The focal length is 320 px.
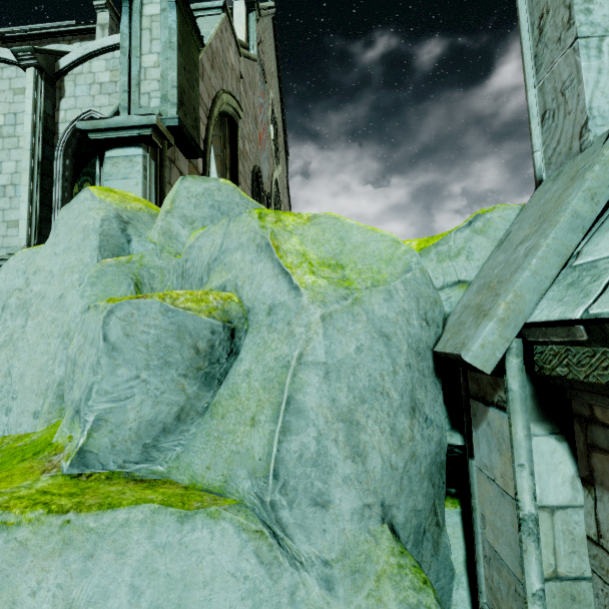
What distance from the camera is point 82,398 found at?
7.09 feet

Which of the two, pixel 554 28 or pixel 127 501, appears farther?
pixel 554 28

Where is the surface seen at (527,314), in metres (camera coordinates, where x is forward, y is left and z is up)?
(1.92, -1.33, -0.06)

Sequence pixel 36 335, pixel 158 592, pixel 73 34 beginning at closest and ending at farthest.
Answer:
pixel 158 592 < pixel 36 335 < pixel 73 34

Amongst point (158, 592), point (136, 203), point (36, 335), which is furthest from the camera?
point (136, 203)

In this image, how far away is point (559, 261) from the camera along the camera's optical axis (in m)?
1.94

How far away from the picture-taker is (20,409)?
339 cm

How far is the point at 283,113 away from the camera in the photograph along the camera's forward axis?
2281 cm

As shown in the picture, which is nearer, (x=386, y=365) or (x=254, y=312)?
(x=386, y=365)

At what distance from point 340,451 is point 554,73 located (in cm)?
330

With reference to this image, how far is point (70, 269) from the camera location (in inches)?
144

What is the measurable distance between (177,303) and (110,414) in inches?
32.7

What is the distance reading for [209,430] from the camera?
2.18 metres

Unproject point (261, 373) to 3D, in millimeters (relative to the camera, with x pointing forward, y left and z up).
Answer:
(2129, 283, -459)

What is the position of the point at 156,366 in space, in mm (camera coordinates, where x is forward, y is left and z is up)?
(2168, 1004, -420)

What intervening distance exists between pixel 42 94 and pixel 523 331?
46.6 ft

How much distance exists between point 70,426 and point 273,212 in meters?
2.28

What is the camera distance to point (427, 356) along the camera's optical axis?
244 centimetres

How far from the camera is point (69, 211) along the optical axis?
157 inches

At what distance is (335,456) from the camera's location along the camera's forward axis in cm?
195

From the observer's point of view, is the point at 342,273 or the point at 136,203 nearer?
the point at 342,273

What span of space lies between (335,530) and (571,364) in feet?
5.22

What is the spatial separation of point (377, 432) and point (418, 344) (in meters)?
0.72
